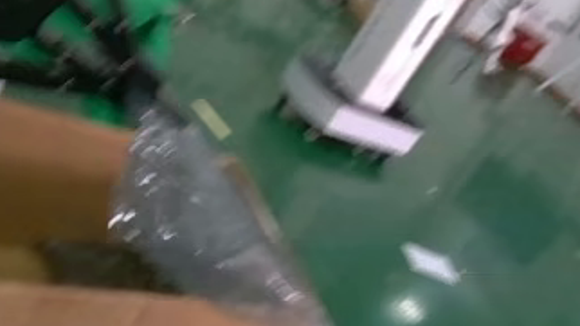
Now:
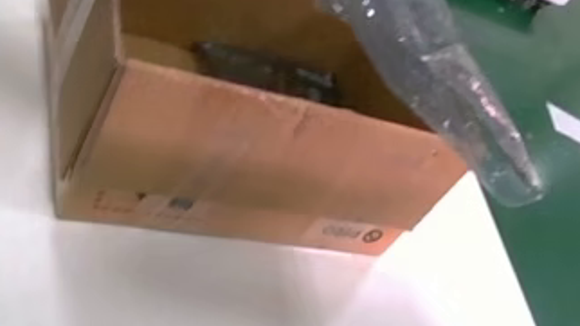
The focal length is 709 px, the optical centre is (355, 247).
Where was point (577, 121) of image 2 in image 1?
[436, 256]
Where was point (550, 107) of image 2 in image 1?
[406, 248]
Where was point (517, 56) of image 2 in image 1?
[372, 204]
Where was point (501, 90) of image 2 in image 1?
[361, 238]
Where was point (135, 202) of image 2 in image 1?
out of view
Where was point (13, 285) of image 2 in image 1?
out of view
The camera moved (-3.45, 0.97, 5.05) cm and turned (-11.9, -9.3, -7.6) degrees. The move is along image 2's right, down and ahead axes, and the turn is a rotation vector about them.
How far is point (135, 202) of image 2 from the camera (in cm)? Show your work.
In image 1: out of view, so can't triangulate
Depth by eye ≈ 53.4 cm
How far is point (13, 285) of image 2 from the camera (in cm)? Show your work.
In image 1: out of view, so can't triangulate
Depth by eye ≈ 48.0 cm
